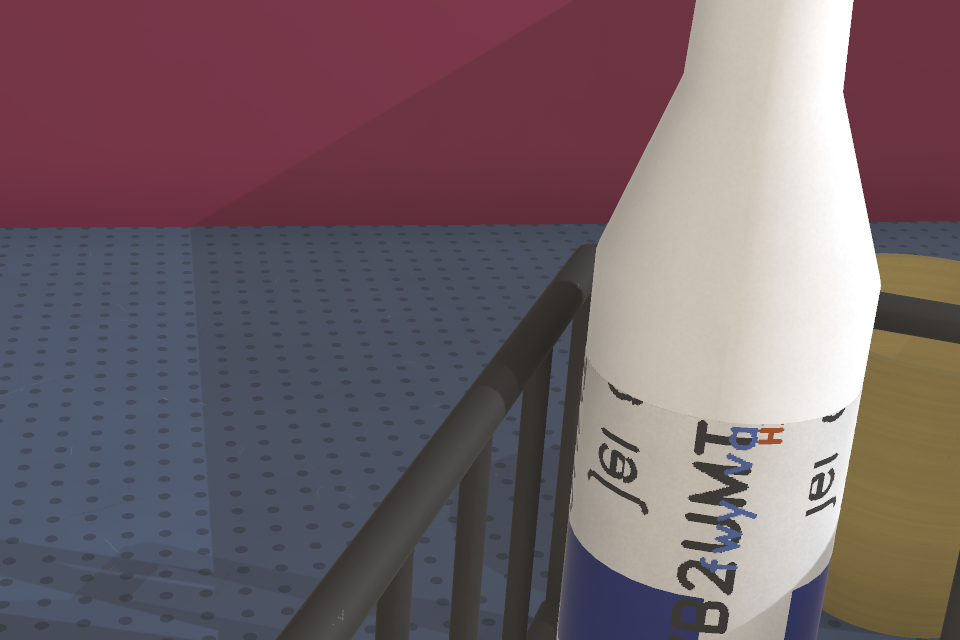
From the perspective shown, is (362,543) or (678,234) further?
(678,234)

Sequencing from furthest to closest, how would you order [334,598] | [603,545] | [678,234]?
[603,545] → [678,234] → [334,598]

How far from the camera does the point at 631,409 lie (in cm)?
31.2

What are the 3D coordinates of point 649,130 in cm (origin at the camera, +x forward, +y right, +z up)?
(73.6, 8.3, 9.2)

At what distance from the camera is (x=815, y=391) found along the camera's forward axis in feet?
1.00

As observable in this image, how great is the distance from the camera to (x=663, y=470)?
1.022 feet

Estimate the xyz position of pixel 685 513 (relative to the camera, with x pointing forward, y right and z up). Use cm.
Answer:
(31.3, 4.3, -4.0)

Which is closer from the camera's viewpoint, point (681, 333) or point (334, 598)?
point (334, 598)

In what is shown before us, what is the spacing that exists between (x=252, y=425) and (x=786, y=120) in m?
0.29

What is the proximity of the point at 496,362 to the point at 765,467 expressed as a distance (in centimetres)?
5.9

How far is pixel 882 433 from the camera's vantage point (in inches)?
16.08

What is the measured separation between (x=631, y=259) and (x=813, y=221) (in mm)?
37

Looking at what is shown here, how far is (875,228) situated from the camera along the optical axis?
2.534 ft

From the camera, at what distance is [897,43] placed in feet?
2.44

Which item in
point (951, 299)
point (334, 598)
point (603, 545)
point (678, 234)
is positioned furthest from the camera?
point (951, 299)

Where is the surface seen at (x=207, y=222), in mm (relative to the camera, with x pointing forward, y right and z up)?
(711, -128, 46)

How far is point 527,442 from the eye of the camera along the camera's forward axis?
0.35 m

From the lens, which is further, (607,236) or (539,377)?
(539,377)

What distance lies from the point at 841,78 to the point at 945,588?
0.19 metres

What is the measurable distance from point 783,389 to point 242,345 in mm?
331

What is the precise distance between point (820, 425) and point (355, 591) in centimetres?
11.6

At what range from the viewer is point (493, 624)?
432 mm

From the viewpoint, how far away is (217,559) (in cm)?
45.4
